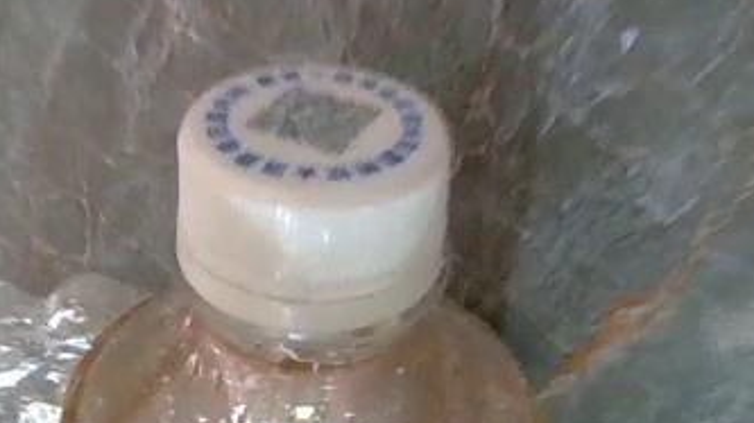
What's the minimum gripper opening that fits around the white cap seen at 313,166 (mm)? Approximately 28 mm
